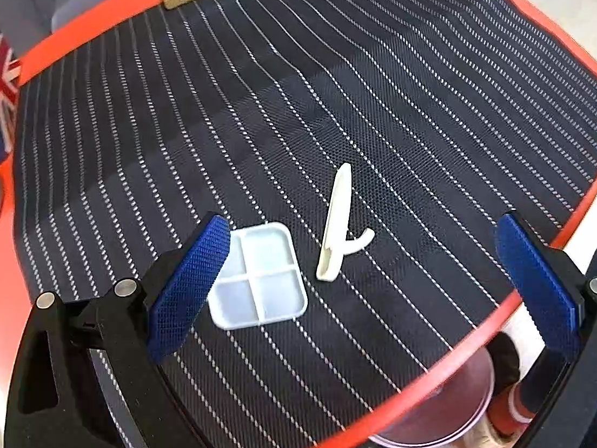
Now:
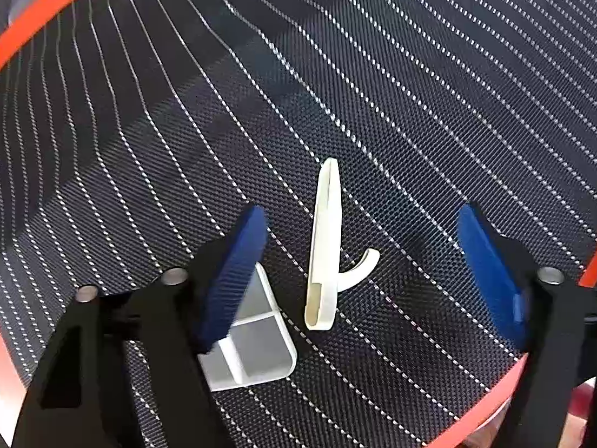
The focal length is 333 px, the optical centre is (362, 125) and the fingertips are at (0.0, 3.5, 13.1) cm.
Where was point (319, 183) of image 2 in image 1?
[336, 179]
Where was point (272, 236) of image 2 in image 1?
[298, 217]
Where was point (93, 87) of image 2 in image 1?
[154, 93]
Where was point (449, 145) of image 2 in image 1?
[431, 165]
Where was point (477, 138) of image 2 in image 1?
[453, 162]
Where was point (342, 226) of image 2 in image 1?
[350, 211]
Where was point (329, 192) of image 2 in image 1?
[343, 186]
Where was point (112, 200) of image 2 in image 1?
[168, 182]
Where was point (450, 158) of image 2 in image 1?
[431, 174]
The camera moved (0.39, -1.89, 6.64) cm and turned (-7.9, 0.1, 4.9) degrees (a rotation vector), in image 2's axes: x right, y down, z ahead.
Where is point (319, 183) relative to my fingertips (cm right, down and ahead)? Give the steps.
In image 1: (336, 179)
Lens distortion: small
With the camera's turn undone = (336, 179) rotated by (7.9, -0.1, -4.9) degrees = (338, 135)
Disparity in y = 135 - 183 = -48 px
Pixels from centre = 135 - 125 = 10 px
Depth = (focal length * move down - pixels from centre * move ahead) / disparity = (333 * (-1.89) - 10 * 6.64) / (-48) = (-629.37 - 66.4) / (-48) = -695.77 / (-48) = 14.5 cm
Right of the camera = (x - centre x) * depth / focal length = (319 - 362) * 14.5 / 333 = -1.9 cm
Down from the camera = (y - centre y) * depth / focal length = (183 - 125) * 14.5 / 333 = 2.5 cm
From the fingertips = (right, down, depth) - fingertips = (-1.9, 2.5, 14.5) - (0.0, 3.5, 13.1) = (-1.9, -1.0, 1.4) cm
If I closed now, would that point be between the fingertips? no
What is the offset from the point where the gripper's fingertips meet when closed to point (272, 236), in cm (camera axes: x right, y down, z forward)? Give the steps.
In image 1: (298, 217)
Lens distortion: small
With the camera's turn undone = (298, 217) rotated by (7.9, -0.1, -4.9) degrees = (305, 174)
Disparity in y = 174 - 236 = -62 px
Pixels from centre = 174 - 125 = 49 px
Depth = (focal length * move down - pixels from centre * move ahead) / disparity = (333 * (-1.89) - 49 * 6.64) / (-62) = (-629.37 - 325.36) / (-62) = -954.73 / (-62) = 15.4 cm
Right of the camera ≈ -4.4 cm
Down from the camera ≈ 5.4 cm
From the fingertips = (right, down, depth) - fingertips = (-4.4, 5.4, 15.4) - (0.0, 3.5, 13.1) = (-4.4, 1.9, 2.3) cm
If I closed now, would that point be between the fingertips? no
